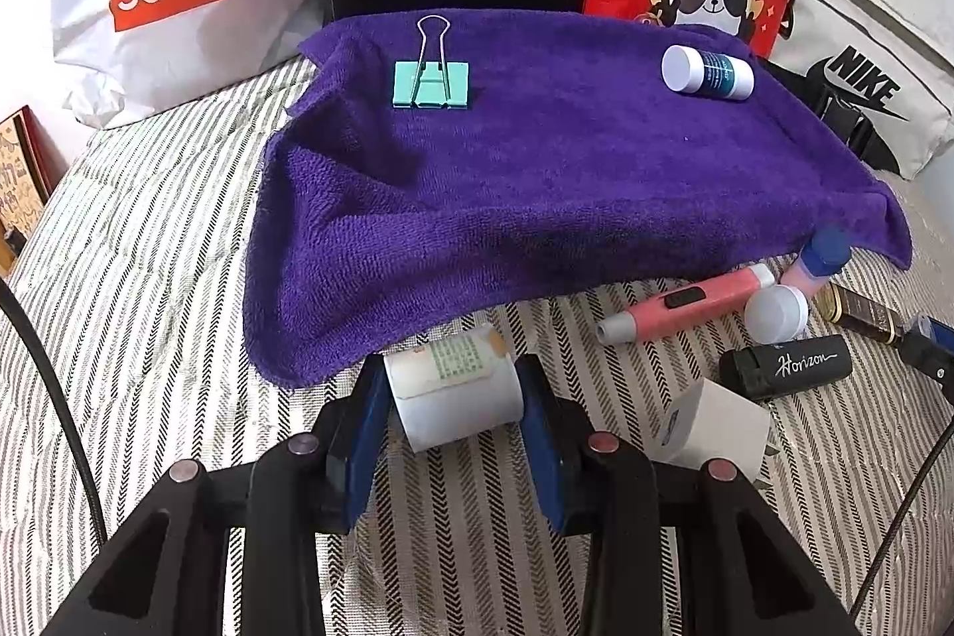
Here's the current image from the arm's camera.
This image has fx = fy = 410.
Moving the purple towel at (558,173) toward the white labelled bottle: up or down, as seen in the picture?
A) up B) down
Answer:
B) down
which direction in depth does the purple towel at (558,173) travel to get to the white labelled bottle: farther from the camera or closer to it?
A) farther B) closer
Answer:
B) closer
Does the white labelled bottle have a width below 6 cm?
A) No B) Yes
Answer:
B) Yes
